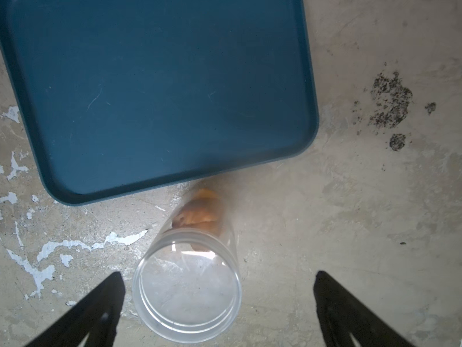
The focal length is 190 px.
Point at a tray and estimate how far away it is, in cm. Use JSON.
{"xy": [151, 90], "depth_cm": 21.2}
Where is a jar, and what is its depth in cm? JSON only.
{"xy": [187, 300], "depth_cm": 11.7}
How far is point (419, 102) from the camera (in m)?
0.22
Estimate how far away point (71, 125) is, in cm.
21.7
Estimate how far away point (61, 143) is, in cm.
21.9
